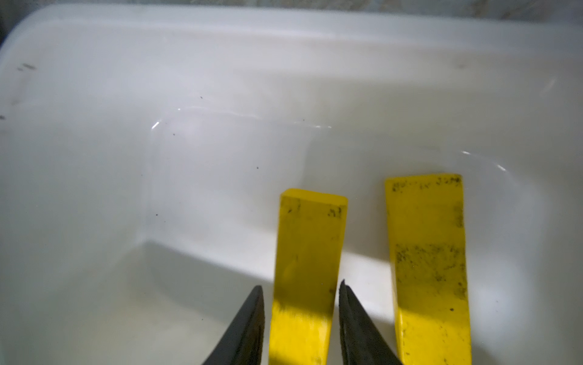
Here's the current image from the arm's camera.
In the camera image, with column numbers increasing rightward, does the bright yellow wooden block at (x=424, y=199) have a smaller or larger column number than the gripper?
Larger.
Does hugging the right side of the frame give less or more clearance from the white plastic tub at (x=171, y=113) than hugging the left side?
More.
